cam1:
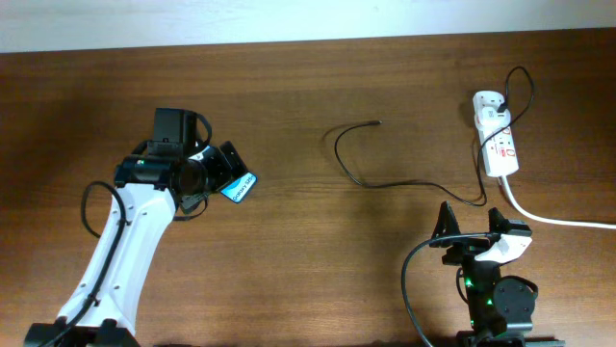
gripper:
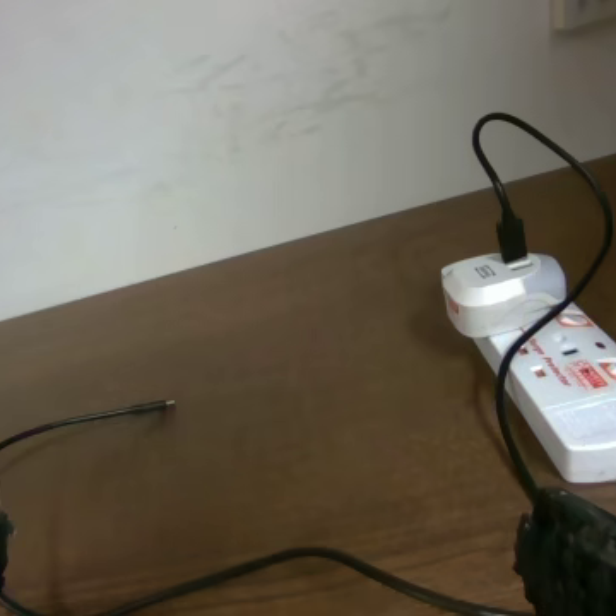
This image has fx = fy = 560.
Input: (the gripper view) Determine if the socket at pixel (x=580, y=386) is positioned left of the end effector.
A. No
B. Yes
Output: A.
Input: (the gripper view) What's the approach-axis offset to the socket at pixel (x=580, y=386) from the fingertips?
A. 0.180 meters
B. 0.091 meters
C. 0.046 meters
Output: A.
